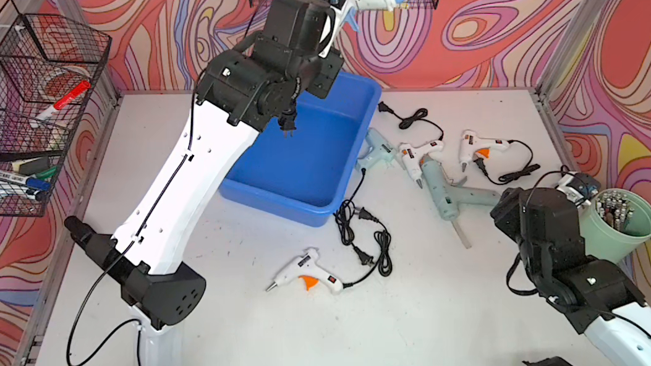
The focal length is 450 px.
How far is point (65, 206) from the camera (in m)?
1.039
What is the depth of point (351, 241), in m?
0.947
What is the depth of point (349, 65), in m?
1.216
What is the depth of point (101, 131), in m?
1.196
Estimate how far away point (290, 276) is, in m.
0.891
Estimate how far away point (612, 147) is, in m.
0.997
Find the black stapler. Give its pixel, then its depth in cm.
(77, 230), 92.6 cm
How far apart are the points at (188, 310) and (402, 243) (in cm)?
55.5
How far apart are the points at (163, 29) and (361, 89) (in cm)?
50.7
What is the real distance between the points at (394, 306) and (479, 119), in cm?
56.7
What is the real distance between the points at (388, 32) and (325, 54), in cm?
57.7
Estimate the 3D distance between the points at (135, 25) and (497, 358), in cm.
105.9
